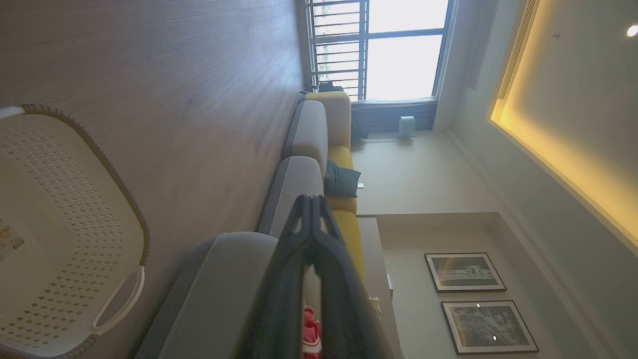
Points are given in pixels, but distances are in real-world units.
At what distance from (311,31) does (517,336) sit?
391.5 cm

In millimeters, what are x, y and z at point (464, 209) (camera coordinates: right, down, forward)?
(1551, 389, 2542)

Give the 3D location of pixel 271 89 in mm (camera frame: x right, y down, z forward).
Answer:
(-335, -615, 1811)

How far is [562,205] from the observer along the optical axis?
2.041 meters

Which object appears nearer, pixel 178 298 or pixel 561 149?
pixel 178 298

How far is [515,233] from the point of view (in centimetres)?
227.2

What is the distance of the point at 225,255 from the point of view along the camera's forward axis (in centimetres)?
67.7

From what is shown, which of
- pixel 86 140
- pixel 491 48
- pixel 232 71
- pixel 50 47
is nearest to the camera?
pixel 86 140

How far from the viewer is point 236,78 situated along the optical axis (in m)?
1.200

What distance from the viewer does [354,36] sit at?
338.9 centimetres

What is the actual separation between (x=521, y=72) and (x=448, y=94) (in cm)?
91.1

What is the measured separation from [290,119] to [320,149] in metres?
0.571

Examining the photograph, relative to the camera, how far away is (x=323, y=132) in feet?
7.644

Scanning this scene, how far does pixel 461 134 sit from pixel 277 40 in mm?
2964

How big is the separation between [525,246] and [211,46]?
2.874 meters

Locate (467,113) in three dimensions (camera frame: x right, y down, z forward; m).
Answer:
(2.149, -0.840, 3.430)

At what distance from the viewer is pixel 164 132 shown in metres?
0.694

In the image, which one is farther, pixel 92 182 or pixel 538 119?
pixel 538 119

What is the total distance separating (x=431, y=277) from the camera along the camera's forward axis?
2269mm

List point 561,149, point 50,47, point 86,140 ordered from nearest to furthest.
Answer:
point 86,140 < point 50,47 < point 561,149

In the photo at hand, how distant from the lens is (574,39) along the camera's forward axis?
2.142 m

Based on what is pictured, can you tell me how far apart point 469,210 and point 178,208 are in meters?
2.709
